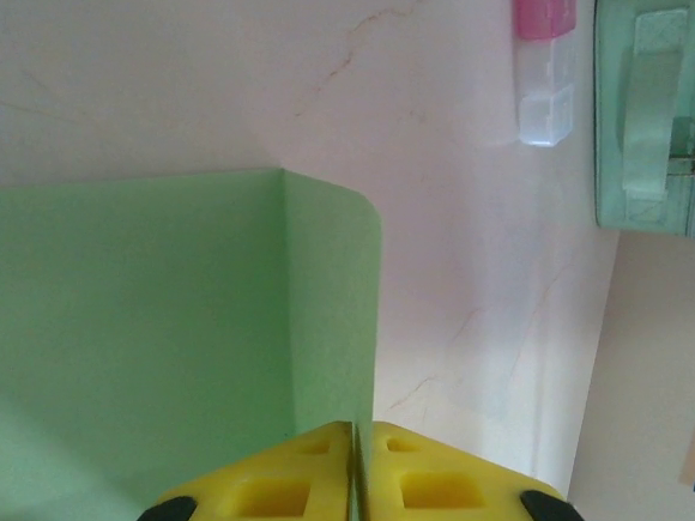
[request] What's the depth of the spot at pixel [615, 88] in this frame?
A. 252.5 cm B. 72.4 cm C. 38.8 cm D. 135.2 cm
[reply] C.
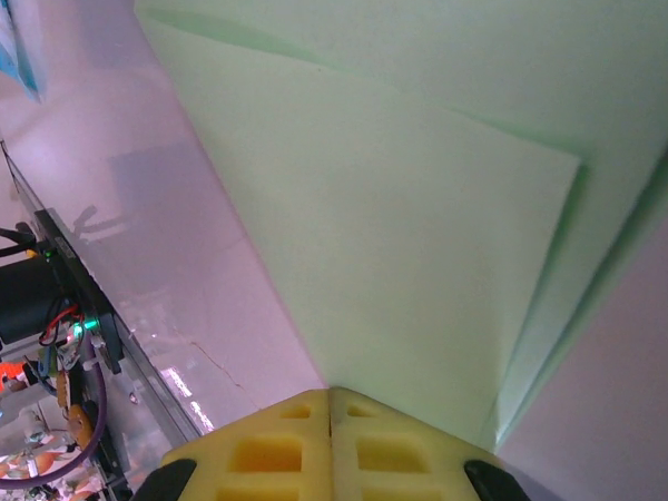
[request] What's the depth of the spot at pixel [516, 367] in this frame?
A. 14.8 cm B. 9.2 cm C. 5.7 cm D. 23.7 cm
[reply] C.
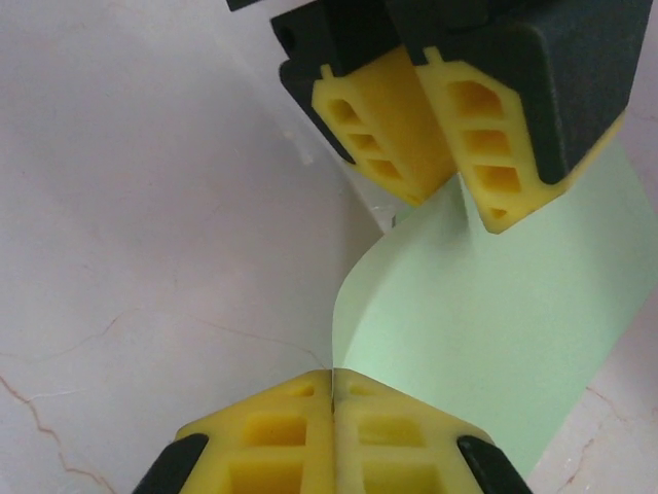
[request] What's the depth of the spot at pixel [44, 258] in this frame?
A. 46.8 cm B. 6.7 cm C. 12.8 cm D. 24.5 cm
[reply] C.
